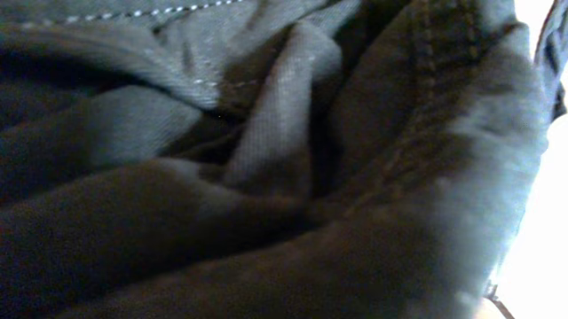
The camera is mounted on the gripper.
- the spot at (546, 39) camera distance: 0.454 m.
